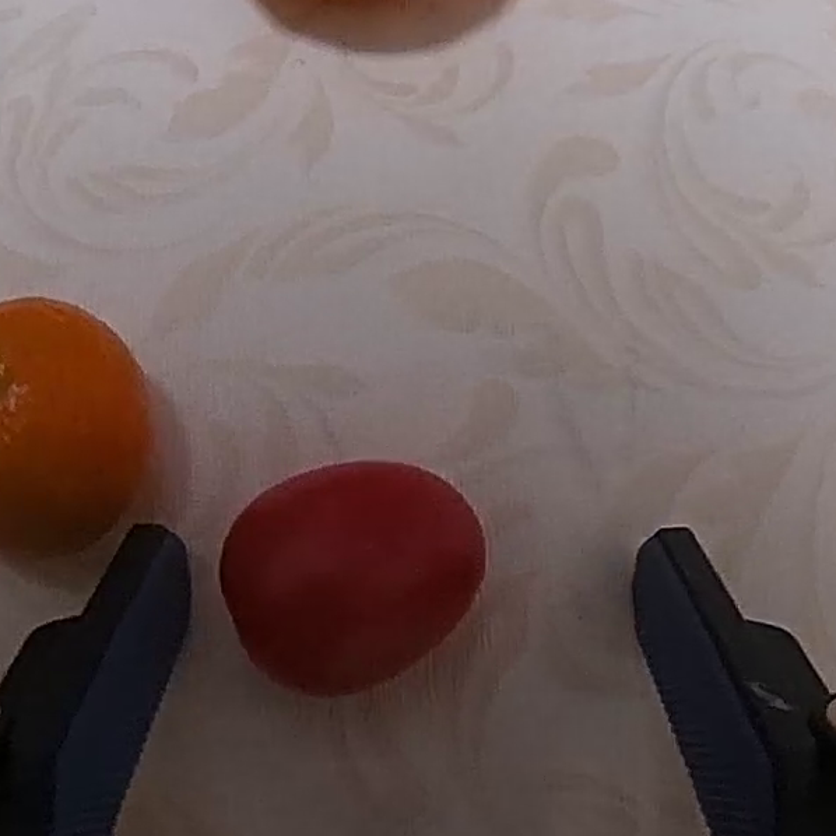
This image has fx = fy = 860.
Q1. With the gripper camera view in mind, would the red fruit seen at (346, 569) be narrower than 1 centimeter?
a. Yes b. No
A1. b

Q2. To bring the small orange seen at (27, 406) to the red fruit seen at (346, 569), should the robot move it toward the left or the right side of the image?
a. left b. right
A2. b

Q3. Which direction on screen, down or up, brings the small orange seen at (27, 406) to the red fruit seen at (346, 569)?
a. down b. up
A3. a

